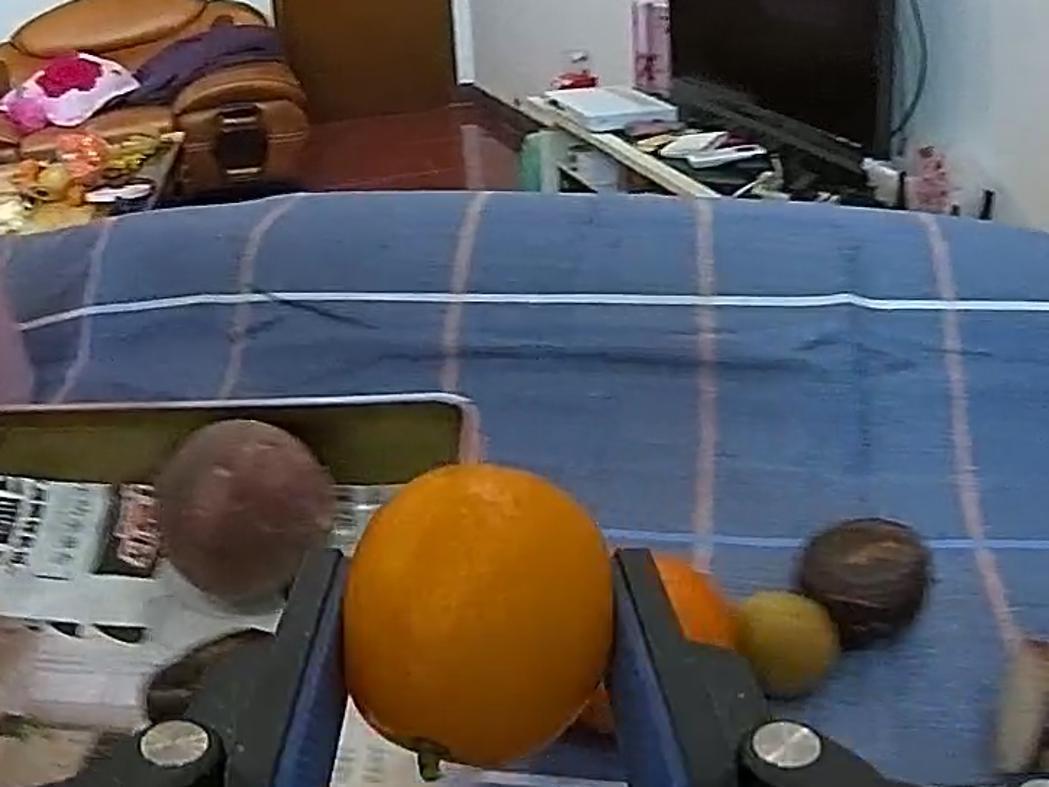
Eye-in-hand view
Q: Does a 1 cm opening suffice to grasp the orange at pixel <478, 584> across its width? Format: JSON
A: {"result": false}
